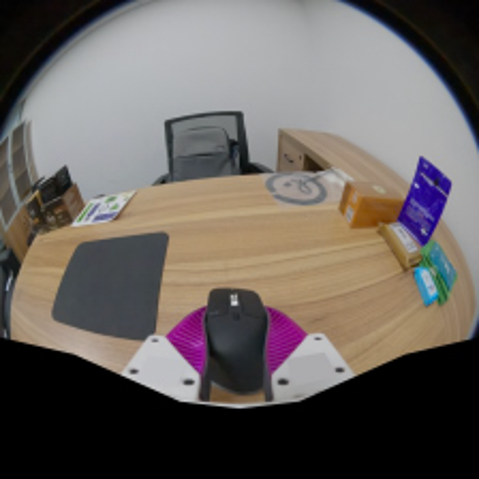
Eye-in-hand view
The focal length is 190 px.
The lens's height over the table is 22.4 cm.
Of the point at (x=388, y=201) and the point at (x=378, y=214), the point at (x=378, y=214) is lower.
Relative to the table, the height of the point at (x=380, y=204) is 5.8 cm.
